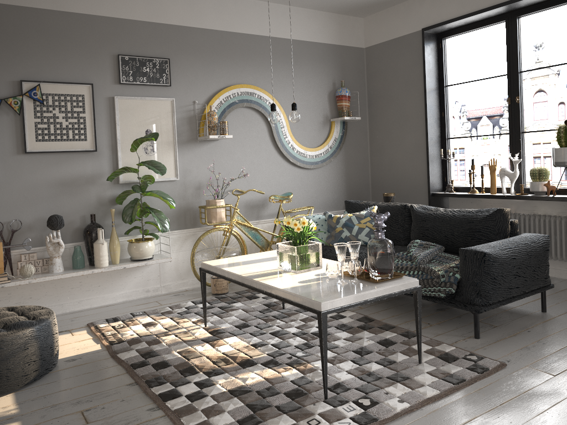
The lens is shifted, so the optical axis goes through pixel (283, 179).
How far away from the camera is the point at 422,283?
3.42 meters

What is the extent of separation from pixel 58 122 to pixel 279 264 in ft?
7.90

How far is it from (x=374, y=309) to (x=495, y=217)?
1181 millimetres

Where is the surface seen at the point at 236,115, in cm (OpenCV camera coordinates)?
(-50, -68, 521)

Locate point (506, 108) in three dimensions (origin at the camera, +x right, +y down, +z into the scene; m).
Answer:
(17.13, -5.39, 37.55)

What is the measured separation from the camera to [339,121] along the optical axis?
5.96 meters

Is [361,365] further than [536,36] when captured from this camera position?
No

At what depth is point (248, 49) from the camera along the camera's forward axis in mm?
5293

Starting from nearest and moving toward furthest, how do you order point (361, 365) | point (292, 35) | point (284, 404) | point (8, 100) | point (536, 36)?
1. point (284, 404)
2. point (361, 365)
3. point (8, 100)
4. point (292, 35)
5. point (536, 36)

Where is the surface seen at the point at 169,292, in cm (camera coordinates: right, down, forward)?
(-111, 111, 477)

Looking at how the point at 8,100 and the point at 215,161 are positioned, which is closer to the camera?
the point at 8,100

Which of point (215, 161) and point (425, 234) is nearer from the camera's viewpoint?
point (425, 234)

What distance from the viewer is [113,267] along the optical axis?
4211 mm

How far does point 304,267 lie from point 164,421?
3.90ft

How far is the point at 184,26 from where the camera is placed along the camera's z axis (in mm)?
4888

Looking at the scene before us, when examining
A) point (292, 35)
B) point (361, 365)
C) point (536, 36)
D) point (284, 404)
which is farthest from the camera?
point (536, 36)

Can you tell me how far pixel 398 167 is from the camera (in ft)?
19.3

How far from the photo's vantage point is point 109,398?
261 cm

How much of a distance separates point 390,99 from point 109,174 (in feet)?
11.0

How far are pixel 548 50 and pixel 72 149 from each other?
3780 cm

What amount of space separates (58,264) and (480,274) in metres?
3.27

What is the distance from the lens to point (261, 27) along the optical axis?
538cm

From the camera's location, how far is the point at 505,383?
2563mm
